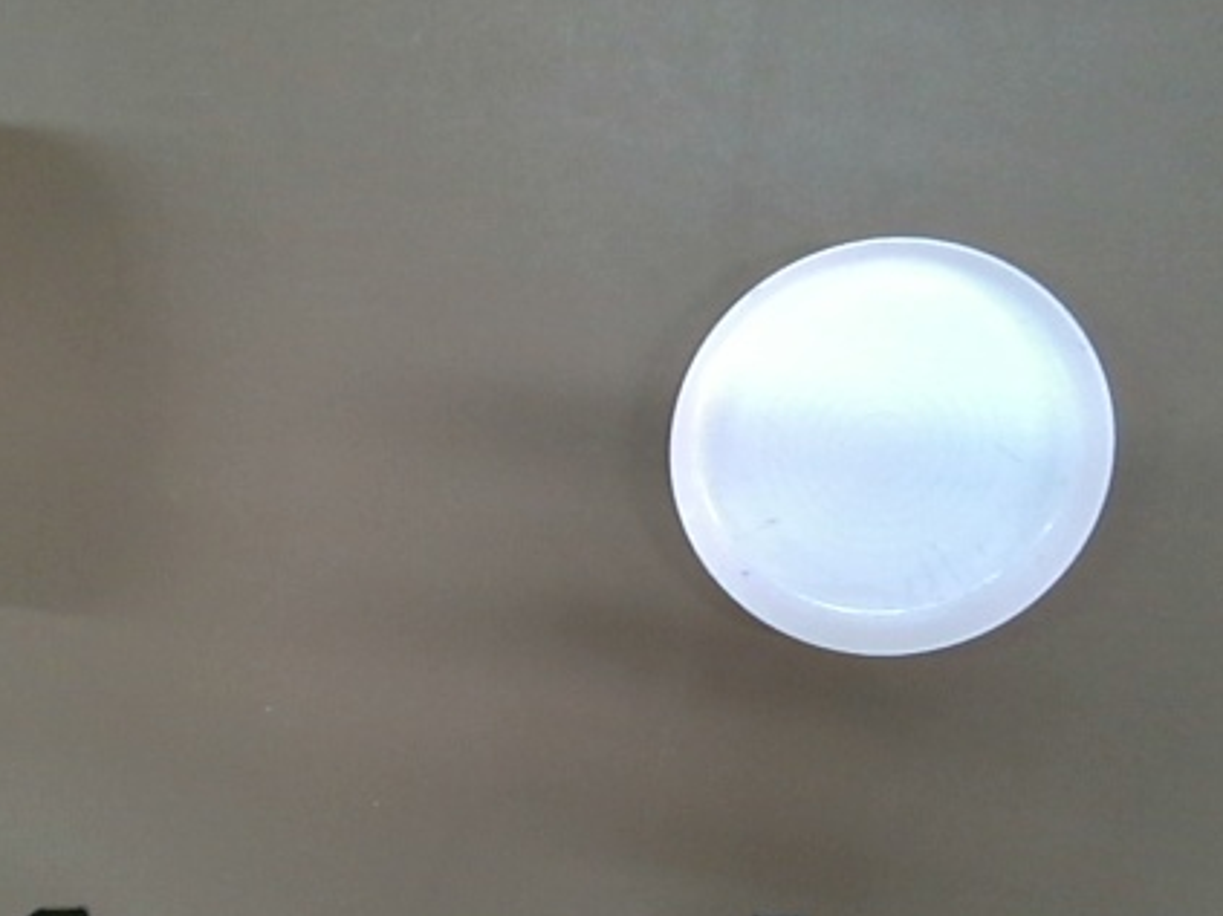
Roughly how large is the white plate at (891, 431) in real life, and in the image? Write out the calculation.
Physical size: about 18.5 cm
Opposite edges: (694, 545), (1089, 347)
Apparent size = sqrt((1089 - 694)^2 + (545 - 347)^2) = 442 px
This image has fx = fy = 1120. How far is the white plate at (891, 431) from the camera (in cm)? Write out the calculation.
Distance = focal length * physical size / apparent size = 1120 * 18.5 / 442 = 46.9 cm
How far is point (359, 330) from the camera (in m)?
0.545
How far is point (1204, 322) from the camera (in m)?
0.458
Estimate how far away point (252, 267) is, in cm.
54.9
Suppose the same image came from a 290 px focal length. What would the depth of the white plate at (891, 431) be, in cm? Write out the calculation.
Distance = focal length * physical size / apparent size = 290 * 18.5 / 442 = 12.1 cm
